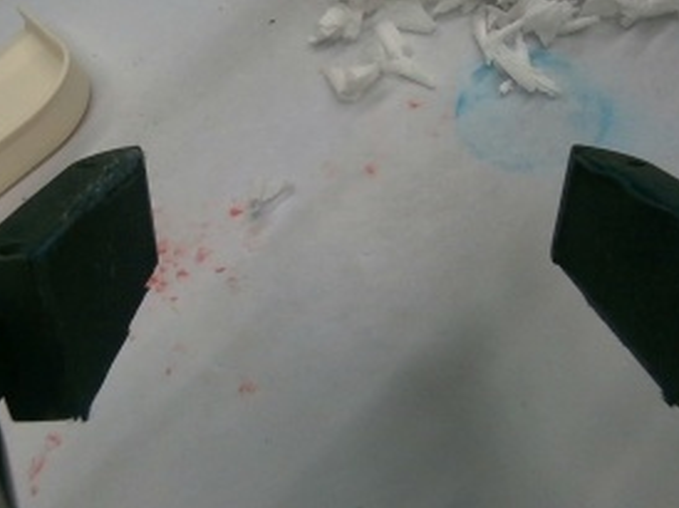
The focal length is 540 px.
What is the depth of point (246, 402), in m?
0.140
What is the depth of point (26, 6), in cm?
30.1
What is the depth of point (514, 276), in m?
0.140
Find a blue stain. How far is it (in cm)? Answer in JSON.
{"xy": [519, 130], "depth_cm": 16.5}
